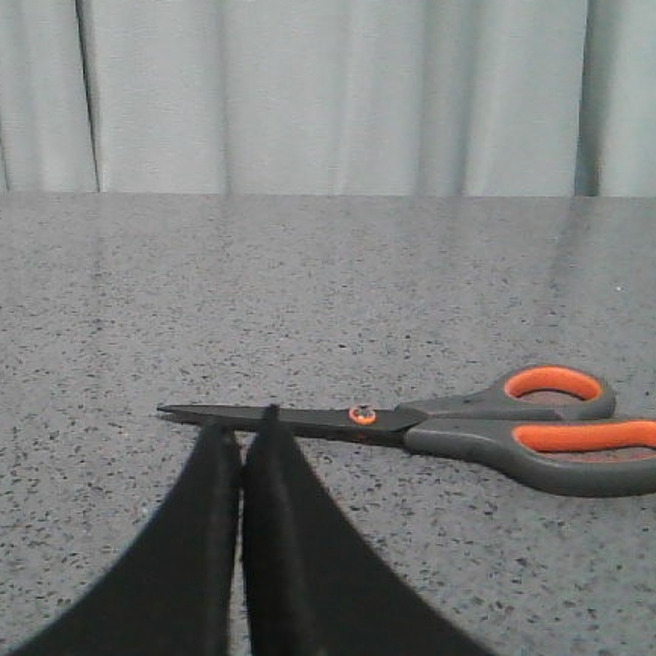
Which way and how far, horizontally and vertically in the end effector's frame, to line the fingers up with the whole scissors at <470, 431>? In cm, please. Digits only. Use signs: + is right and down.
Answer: (+8.7, +8.5)
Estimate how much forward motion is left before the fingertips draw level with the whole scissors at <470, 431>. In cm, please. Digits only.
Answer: 14.2
